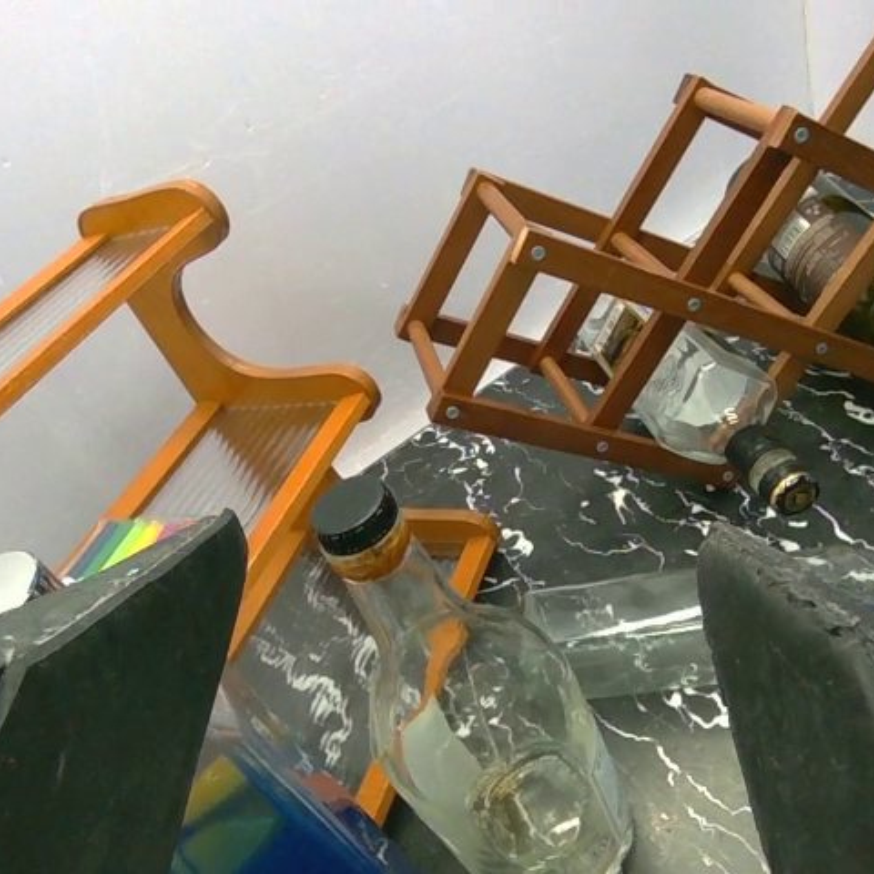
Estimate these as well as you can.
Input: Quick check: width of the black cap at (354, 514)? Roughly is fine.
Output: 3 cm
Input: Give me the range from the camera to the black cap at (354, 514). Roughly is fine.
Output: 25 cm
